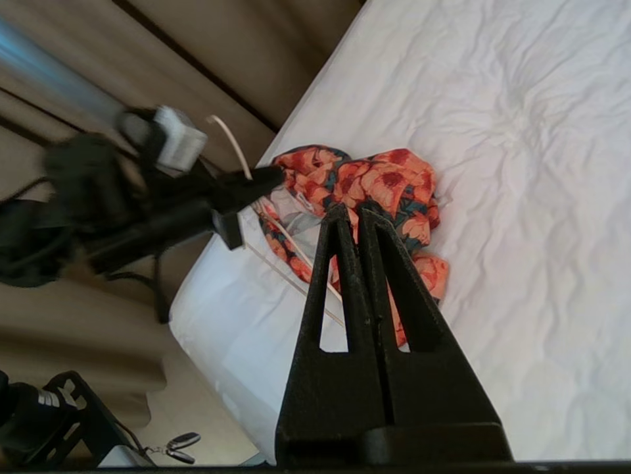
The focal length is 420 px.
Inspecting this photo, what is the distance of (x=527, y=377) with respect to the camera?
0.589 metres

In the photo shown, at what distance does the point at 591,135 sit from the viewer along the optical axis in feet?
2.139

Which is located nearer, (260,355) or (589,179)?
(589,179)

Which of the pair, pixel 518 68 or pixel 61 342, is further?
pixel 61 342

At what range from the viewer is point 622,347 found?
0.540 metres

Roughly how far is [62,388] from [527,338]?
2.543ft

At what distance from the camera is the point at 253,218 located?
0.966m

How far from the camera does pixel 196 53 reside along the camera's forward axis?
4.032 ft

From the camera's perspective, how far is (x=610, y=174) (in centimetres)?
61.9

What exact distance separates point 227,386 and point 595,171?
2.539 feet

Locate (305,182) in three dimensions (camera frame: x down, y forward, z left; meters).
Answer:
(-0.109, 0.851, 0.019)

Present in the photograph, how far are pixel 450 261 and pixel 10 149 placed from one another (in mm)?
1113

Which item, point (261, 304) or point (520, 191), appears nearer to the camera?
point (520, 191)

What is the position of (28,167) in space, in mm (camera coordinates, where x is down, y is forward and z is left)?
(-185, 1128, 763)

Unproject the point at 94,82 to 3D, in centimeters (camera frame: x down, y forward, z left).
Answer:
(-40.3, 110.7, 57.6)

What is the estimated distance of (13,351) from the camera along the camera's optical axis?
1.341 meters

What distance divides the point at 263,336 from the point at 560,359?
0.524m

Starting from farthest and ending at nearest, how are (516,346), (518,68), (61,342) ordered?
(61,342), (518,68), (516,346)

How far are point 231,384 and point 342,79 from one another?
71.3 cm

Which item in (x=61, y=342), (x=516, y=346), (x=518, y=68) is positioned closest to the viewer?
(x=516, y=346)

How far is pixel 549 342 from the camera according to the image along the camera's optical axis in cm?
58.9

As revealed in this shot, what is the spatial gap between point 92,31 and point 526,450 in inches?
48.90

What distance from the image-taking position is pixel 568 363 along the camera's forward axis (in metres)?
0.568
